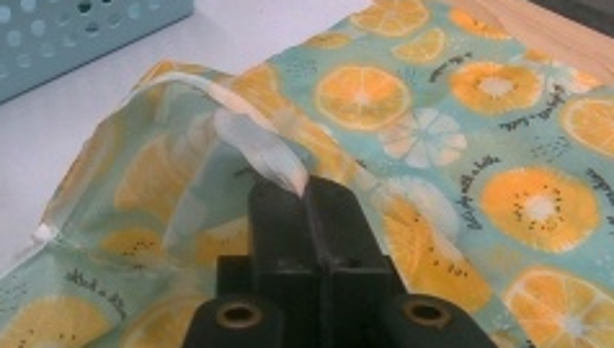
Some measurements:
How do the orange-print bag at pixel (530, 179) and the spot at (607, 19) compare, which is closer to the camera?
The orange-print bag at pixel (530, 179) is closer to the camera.
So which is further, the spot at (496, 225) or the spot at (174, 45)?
The spot at (174, 45), it's more distant.
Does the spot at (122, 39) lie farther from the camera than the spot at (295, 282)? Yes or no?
Yes.
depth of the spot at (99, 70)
Close to 34.3 cm.
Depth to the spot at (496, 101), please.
About 29.9 cm from the camera.
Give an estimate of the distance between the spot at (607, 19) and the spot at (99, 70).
Just about 144.6 cm.
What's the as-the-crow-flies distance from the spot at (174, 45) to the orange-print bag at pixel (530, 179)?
Straight line: 22.6 cm.
